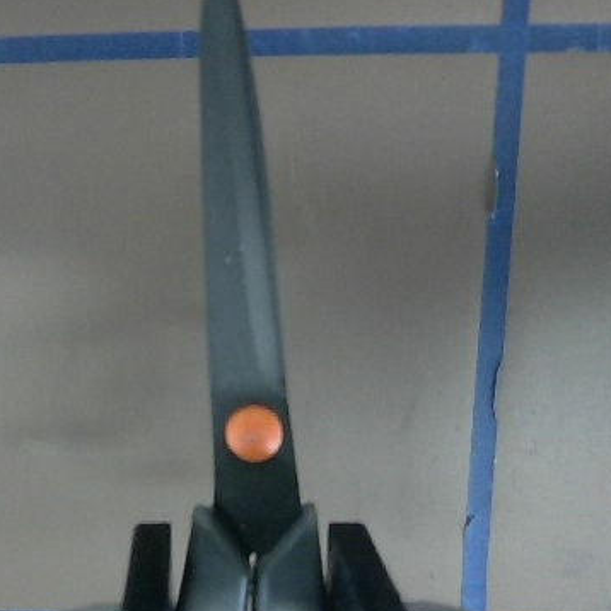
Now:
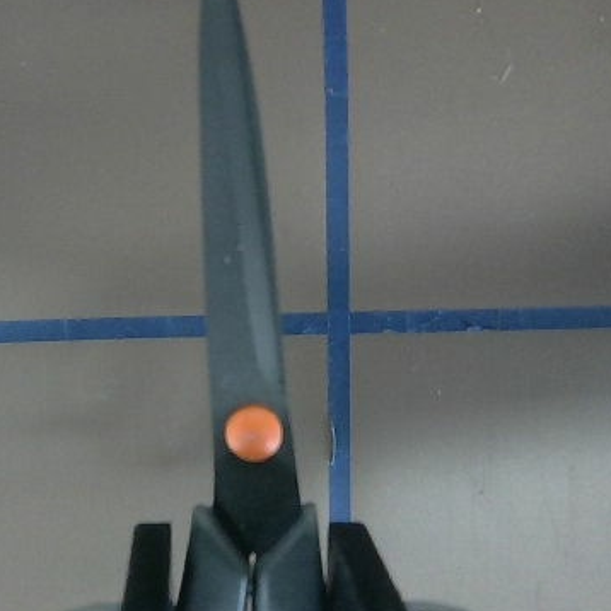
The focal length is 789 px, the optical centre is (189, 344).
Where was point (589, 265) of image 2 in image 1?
out of view
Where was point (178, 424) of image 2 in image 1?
[311, 164]
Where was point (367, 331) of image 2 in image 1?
[549, 50]
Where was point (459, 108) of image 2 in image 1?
out of view
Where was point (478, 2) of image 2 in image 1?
out of view
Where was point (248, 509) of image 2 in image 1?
moved
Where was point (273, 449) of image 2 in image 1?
moved
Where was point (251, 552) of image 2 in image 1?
moved
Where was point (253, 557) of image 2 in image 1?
moved
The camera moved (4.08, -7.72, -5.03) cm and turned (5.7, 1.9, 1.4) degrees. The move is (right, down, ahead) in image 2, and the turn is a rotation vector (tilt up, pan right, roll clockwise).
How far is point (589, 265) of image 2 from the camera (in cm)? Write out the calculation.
In image 1: out of view, so can't triangulate
Depth by eye ≈ 35.3 cm
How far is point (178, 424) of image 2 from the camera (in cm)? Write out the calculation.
In image 1: (311, 164)
Lens distortion: small
Corrected for the turn = (311, 164) rotated by (-5.7, -1.9, -1.4) degrees = (279, 243)
Parallax in y = 243 − 424 = -181 px
Pixels from centre = 243 − 344 = -101 px
Depth = (focal length × move down − pixels from centre × move ahead) / parallax = (789 × (-7.72) − (-101) × (-5.03)) / (-181) = (-6091.08 − 508.03) / (-181) = -6599.11 / (-181) = 36.5 cm
